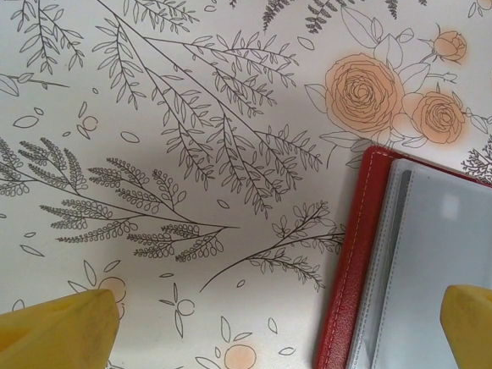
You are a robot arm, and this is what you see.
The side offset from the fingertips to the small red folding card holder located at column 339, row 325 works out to 0.026 meters to the right.
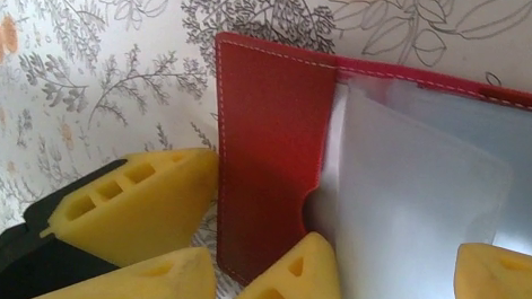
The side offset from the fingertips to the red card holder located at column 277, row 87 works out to 0.019 meters to the left.
